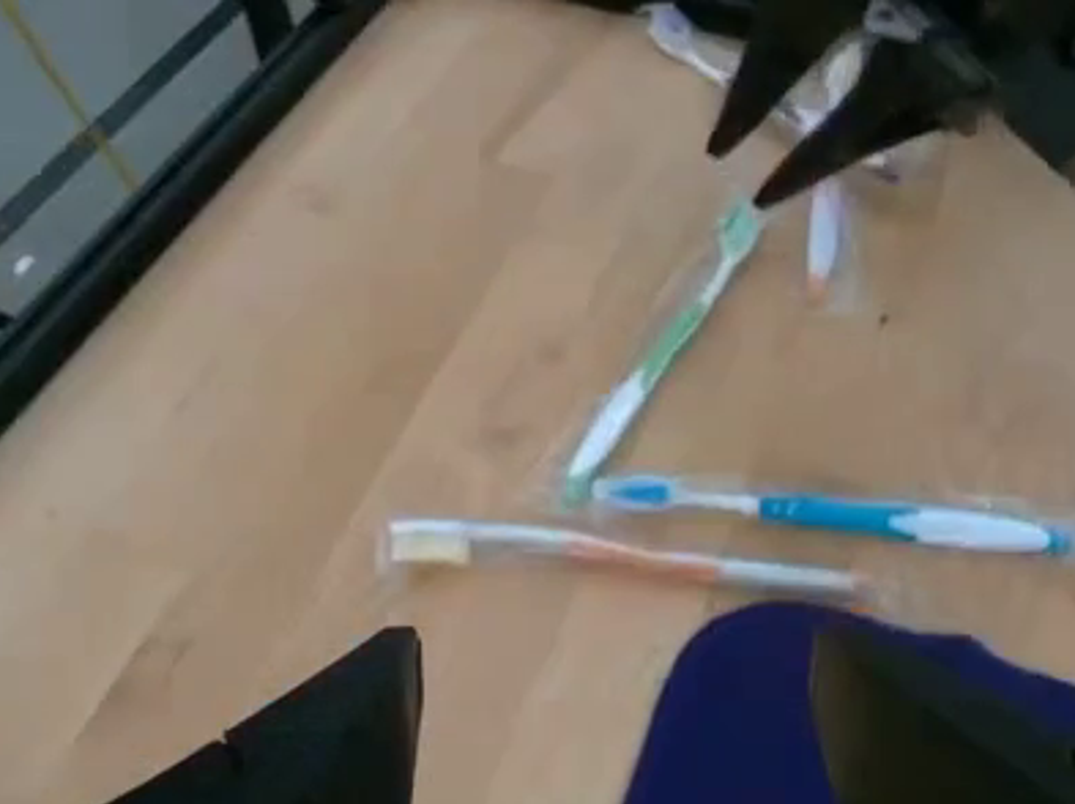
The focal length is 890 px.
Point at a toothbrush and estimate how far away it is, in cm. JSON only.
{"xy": [956, 529], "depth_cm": 33.7}
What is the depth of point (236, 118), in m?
0.454
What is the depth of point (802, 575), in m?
0.330
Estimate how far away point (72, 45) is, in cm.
201.3
